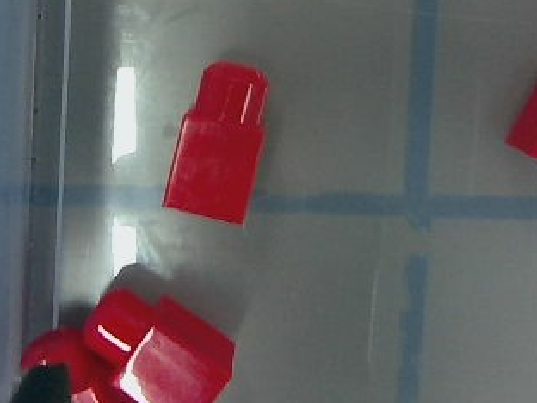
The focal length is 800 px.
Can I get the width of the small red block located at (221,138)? ~30 millimetres
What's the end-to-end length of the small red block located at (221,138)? ~57 millimetres
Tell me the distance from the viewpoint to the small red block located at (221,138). ~294 millimetres
